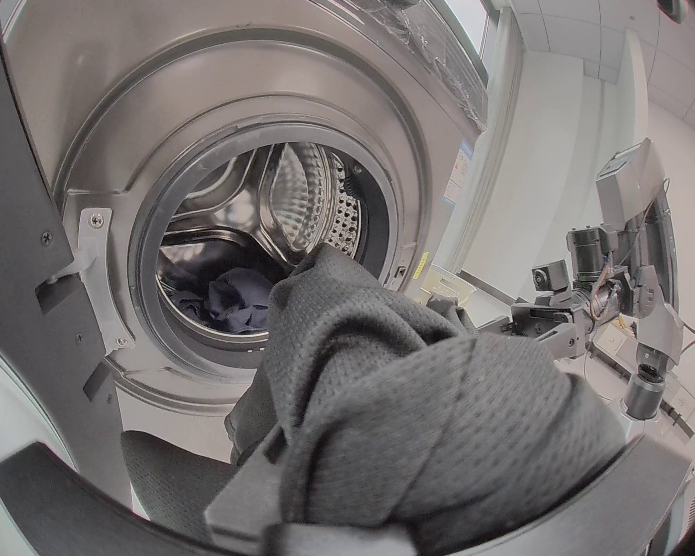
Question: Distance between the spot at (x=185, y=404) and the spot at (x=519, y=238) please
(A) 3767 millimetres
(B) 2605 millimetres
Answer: (B) 2605 millimetres

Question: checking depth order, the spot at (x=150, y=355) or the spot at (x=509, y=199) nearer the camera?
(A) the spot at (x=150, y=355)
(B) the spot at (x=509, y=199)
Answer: (A) the spot at (x=150, y=355)

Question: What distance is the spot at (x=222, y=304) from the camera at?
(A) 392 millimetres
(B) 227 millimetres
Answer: (A) 392 millimetres

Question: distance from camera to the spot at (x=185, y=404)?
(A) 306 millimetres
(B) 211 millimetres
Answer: (B) 211 millimetres

